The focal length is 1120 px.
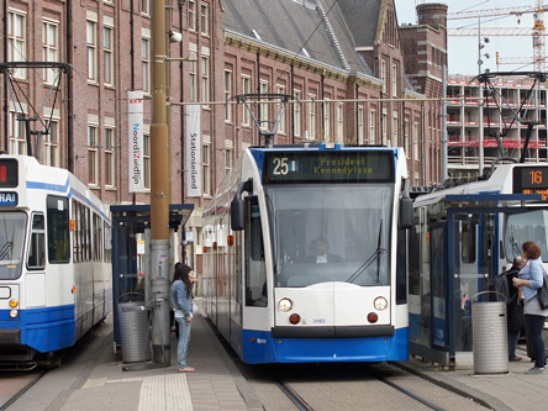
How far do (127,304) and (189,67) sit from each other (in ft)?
118

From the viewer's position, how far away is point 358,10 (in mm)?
76996

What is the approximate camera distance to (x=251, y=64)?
58.7 metres

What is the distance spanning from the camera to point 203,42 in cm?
5366

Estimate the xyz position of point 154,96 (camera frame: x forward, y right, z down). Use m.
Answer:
(16.63, -1.77, -1.61)

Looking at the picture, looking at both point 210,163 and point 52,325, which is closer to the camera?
point 52,325

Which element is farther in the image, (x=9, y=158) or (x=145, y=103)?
(x=145, y=103)

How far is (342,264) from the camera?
14527 millimetres

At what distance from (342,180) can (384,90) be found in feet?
202

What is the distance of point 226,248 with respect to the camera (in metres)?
19.3

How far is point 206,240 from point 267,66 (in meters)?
34.7

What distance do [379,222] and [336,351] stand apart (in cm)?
176

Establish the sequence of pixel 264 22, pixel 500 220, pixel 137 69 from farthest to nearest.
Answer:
pixel 264 22
pixel 137 69
pixel 500 220

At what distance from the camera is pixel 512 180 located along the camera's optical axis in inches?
798

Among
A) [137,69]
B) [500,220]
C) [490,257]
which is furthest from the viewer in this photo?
[137,69]

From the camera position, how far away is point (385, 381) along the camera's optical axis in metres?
14.6

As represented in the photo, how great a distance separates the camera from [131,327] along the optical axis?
16604 millimetres

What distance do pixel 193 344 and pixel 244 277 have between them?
6749 millimetres

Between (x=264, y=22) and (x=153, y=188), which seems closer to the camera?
(x=153, y=188)

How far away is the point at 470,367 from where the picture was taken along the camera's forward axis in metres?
15.4

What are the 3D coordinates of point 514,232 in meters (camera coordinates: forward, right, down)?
(20.60, 4.38, 0.50)

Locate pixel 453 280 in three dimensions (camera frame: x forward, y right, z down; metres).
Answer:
(15.18, 2.42, 1.01)

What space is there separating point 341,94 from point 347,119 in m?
2.08
